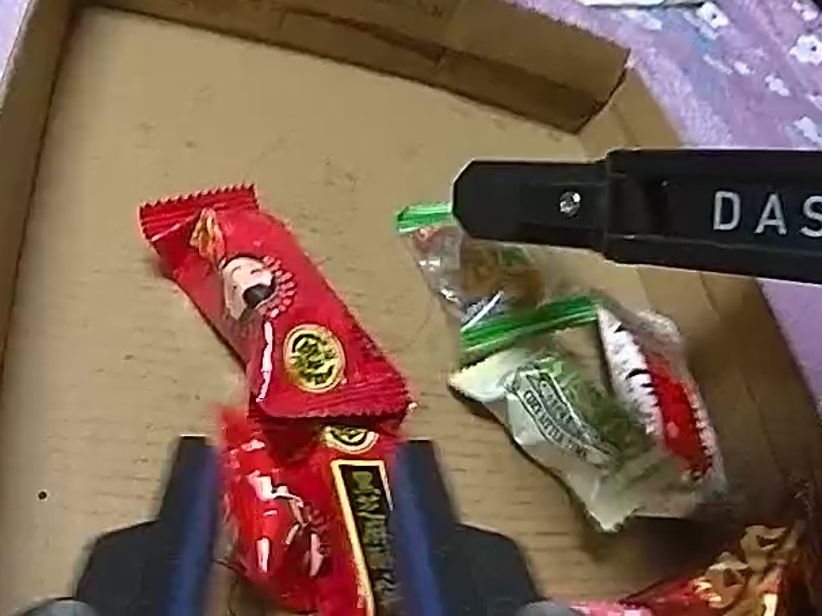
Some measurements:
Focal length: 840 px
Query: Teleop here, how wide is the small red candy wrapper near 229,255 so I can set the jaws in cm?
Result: 2.4
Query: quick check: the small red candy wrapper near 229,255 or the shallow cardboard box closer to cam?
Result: small red candy wrapper
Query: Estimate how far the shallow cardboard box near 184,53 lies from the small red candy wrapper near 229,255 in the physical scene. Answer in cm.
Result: 10.2
